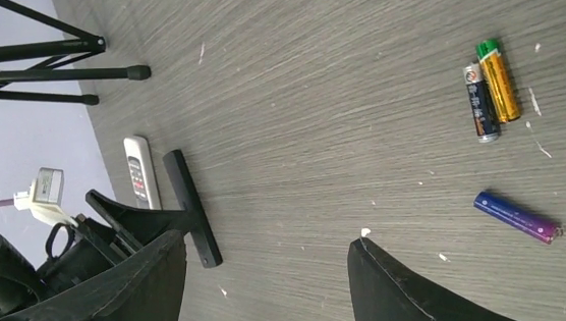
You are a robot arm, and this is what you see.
Pixel [246, 32] sits 15.1 in from the camera.
Pixel [100, 308] sits 3.1 in from the camera.
Pixel [314, 189] sits 14.5 in from the camera.
Pixel [77, 212] sits 32.7 in from the camera.
Pixel [227, 210] sits 19.2 in from the camera.
Pixel [340, 135] sits 13.0 in from the camera.
